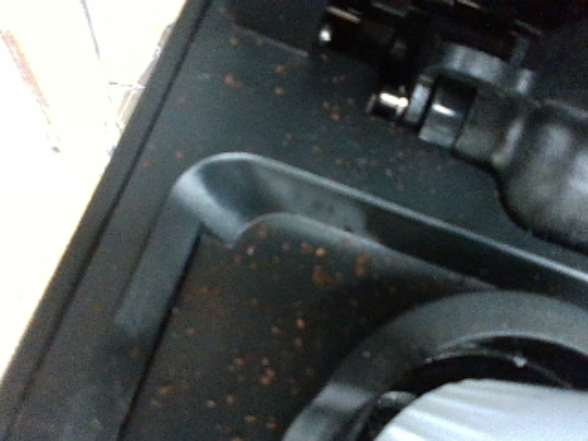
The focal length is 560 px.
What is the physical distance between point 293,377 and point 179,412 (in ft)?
0.05

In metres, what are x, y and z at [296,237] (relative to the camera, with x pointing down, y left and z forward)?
(0.002, 0.001, 0.077)

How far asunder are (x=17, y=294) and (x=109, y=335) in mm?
283

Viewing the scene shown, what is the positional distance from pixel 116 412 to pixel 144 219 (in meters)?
0.02

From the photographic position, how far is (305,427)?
0.07 meters

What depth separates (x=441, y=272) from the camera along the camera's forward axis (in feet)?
0.26

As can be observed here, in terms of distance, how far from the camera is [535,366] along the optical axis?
79mm

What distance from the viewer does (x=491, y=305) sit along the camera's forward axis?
0.230 ft

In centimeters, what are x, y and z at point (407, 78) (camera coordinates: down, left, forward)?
(-2.0, -1.5, 8.1)

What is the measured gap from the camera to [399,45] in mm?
86

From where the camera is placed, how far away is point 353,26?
0.280 ft

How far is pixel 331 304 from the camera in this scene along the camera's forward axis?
0.07 meters

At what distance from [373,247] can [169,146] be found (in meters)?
0.03

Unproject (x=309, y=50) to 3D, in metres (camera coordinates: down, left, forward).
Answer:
(-0.023, -0.001, 0.076)

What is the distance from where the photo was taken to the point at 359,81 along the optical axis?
0.08 meters

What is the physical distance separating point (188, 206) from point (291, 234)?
0.60 inches

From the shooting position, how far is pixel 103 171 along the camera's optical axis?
6.6cm
